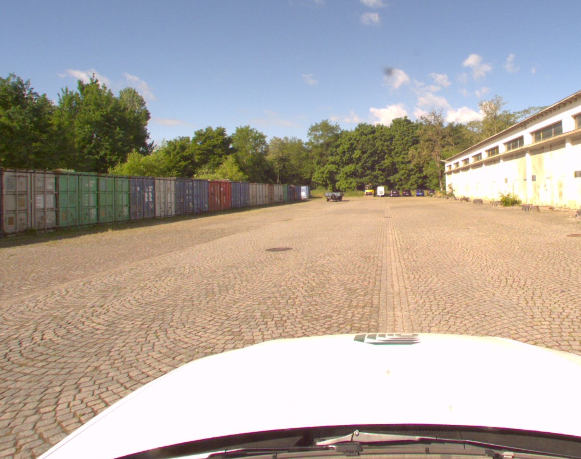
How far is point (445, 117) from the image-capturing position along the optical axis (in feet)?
188

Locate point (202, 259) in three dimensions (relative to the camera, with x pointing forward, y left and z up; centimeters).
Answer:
(1061, 199, -69)

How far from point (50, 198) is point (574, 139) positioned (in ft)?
79.4

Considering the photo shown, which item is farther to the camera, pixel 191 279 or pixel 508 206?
pixel 508 206

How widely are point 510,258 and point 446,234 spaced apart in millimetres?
4979

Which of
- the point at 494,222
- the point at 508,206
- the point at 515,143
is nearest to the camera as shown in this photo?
the point at 494,222

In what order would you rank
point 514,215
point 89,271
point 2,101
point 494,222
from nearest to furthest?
1. point 89,271
2. point 494,222
3. point 514,215
4. point 2,101

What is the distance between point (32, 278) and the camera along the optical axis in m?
9.73

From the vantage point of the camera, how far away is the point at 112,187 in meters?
22.9

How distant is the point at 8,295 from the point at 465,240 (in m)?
9.86

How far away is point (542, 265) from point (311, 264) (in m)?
4.61

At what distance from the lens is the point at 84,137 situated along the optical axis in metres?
51.1

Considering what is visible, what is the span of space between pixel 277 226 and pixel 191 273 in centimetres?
1209

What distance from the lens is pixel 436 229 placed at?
13947 mm

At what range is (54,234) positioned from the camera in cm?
1940

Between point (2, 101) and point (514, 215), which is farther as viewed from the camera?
point (2, 101)

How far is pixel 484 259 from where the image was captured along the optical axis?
7.64m

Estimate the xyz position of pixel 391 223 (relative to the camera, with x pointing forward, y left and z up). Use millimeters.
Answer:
(18954, -5049, 250)

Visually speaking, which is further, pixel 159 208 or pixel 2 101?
pixel 2 101

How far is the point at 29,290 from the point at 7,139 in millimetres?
41471

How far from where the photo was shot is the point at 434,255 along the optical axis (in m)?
8.68

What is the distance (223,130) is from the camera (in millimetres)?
77186

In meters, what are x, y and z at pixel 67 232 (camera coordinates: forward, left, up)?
(20.12, 9.26, 0.06)
